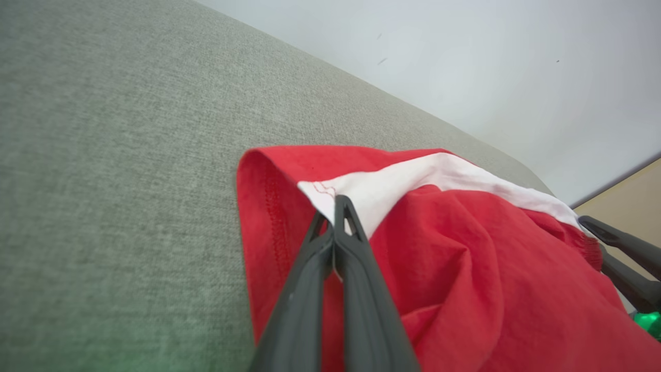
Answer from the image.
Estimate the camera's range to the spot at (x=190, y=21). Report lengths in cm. 17.3 cm
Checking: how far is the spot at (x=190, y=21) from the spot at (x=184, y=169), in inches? 5.6 in
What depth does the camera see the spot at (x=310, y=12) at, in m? 0.392 m
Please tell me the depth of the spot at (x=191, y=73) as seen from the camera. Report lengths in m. 0.137 m
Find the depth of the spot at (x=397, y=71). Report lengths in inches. 18.9 in
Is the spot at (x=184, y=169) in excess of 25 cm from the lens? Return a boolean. false
